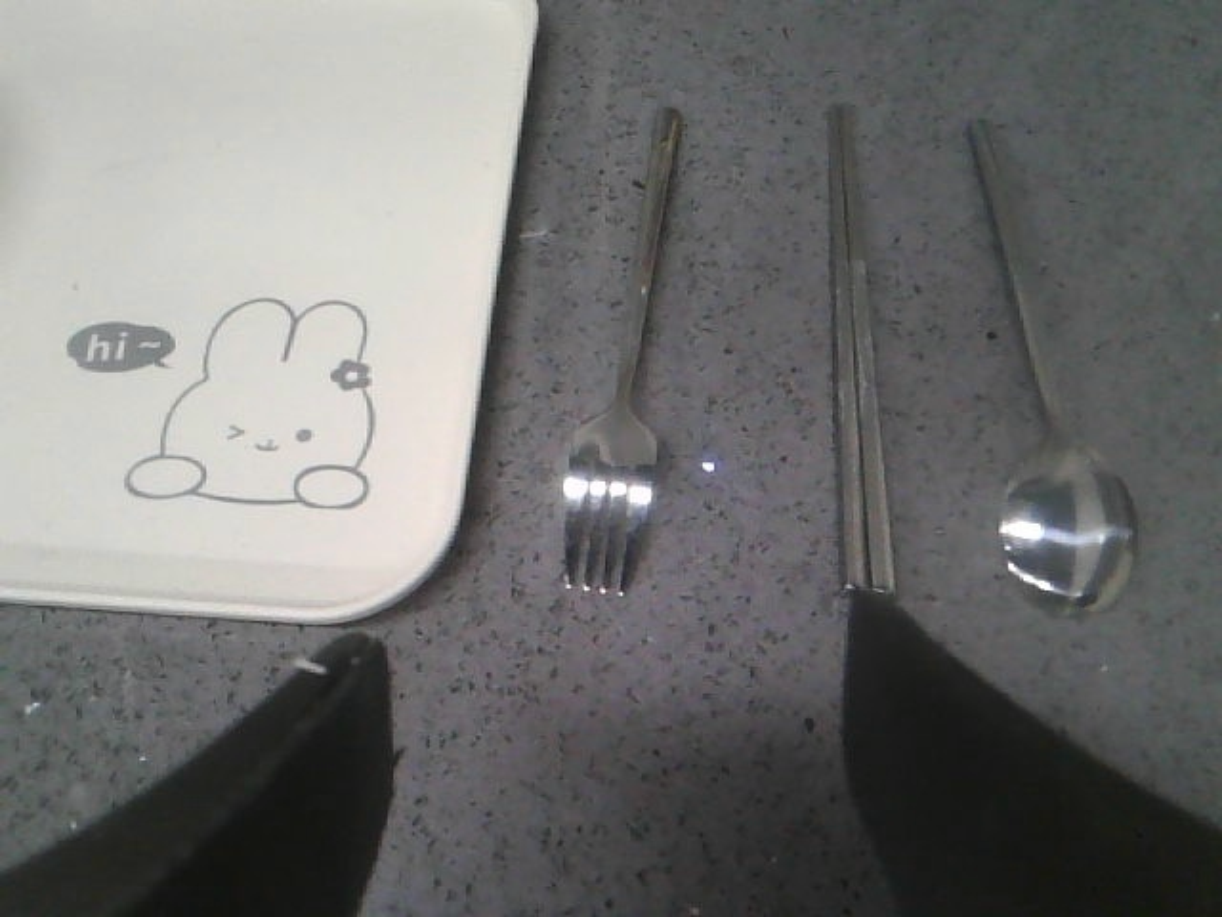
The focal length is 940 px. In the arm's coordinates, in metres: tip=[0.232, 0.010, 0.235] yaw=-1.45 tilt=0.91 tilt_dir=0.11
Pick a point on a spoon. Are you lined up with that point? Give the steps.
Spoon: at (1066, 530)
Going straight down, the gripper lands at: (623, 851)
Offset right in the image: about 0.124 m
Offset up in the image: about 0.080 m
Image right, in the arm's axes = (cos(yaw), sin(yaw)) = (cos(-1.45), sin(-1.45)) = (0.121, -0.993)
Image up, in the arm's axes = (-sin(yaw), cos(yaw)) = (0.993, 0.121)
Move = offset right * image right + offset up * image up = 0.124 * (0.121, -0.993) + 0.080 * (0.993, 0.121) = (0.094, -0.113) m
New position = tip + move = (0.232, 0.010) + (0.094, -0.113) = (0.326, -0.103) m
Length of the move = sqrt(0.094^2 + (-0.113)^2) = 0.147 m
Lined up (within 0.02 m)? 0.147 >= 0.02, so no
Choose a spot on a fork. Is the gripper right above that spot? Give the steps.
Fork: at (613, 449)
Going straight down, the gripper lands at: (623, 851)
Offset right in the image: about -0.001 m
Offset up in the image: about 0.106 m
Image right, in the arm's axes = (cos(yaw), sin(yaw)) = (cos(-1.45), sin(-1.45)) = (0.121, -0.993)
Image up, in the arm's axes = (-sin(yaw), cos(yaw)) = (0.993, 0.121)
Move = offset right * image right + offset up * image up = -0.001 * (0.121, -0.993) + 0.106 * (0.993, 0.121) = (0.105, 0.014) m
New position = tip + move = (0.232, 0.010) + (0.105, 0.014) = (0.337, 0.024) m
Length of the move = sqrt(0.105^2 + 0.014^2) = 0.106 m
Lined up (within 0.02 m)? 0.106 >= 0.02, so no
